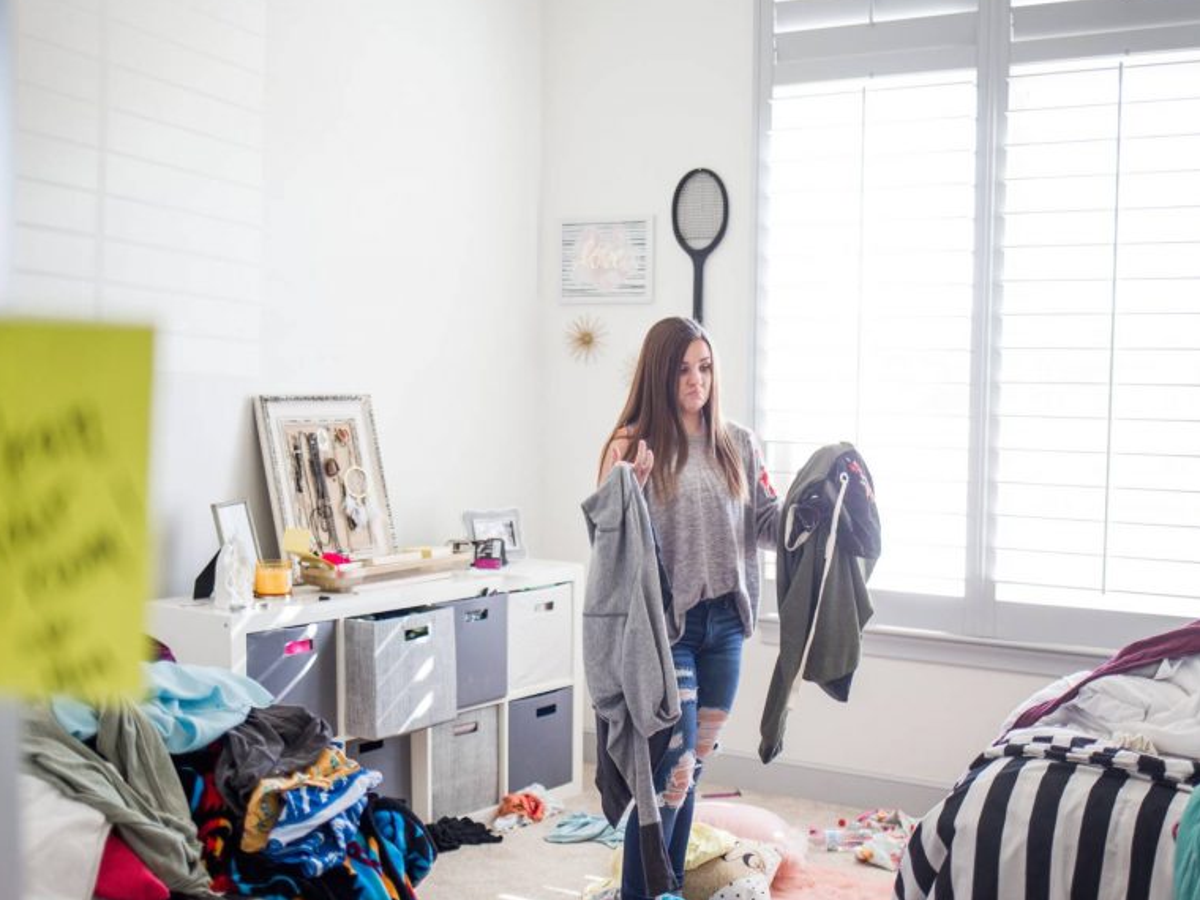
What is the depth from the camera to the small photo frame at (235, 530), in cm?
365.6
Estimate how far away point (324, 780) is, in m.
2.29
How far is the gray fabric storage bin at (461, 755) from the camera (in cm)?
403.5
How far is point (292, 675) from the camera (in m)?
3.49
